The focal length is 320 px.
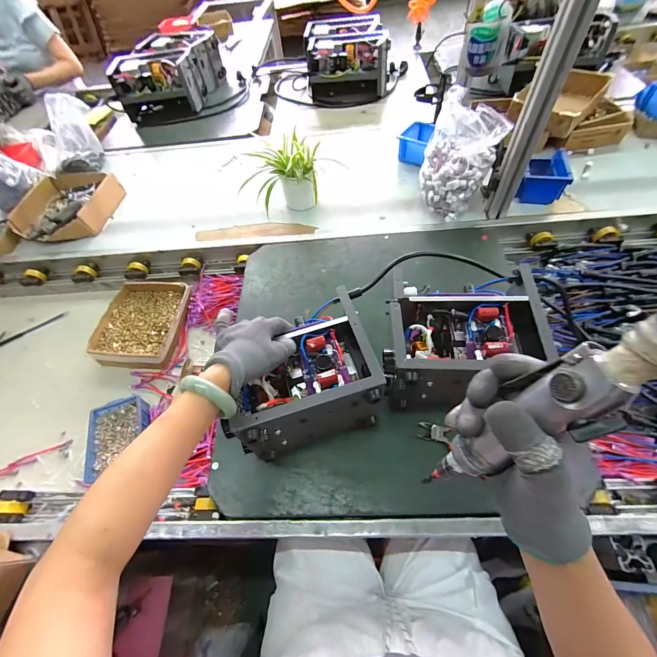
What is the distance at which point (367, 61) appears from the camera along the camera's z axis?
3.760 ft

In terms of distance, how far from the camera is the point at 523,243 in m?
0.787

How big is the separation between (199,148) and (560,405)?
4.358ft

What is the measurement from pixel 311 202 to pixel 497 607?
0.896 m

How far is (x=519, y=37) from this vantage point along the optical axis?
0.982 meters

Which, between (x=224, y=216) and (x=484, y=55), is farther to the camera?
(x=224, y=216)

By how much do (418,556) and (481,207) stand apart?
2.537 feet

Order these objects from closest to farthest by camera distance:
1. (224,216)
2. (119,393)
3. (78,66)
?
(119,393) < (224,216) < (78,66)

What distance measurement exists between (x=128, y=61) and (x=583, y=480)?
177.2 cm

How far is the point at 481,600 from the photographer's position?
49.2 cm

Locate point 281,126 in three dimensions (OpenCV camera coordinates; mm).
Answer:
(-167, -721, 1147)

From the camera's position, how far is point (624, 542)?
446mm

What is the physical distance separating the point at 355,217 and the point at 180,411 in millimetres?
676

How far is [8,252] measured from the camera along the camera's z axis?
0.895 metres

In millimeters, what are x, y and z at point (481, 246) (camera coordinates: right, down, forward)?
(357, -190, 748)

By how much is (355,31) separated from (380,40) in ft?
0.568

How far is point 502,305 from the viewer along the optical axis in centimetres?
47.9

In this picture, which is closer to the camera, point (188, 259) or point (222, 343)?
point (222, 343)

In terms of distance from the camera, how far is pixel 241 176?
94.8cm

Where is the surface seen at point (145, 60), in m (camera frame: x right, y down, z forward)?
(-0.684, -1.002, 1.198)

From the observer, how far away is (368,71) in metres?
1.132

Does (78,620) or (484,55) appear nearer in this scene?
(78,620)

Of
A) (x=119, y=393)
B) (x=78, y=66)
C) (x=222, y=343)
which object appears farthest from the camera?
(x=78, y=66)
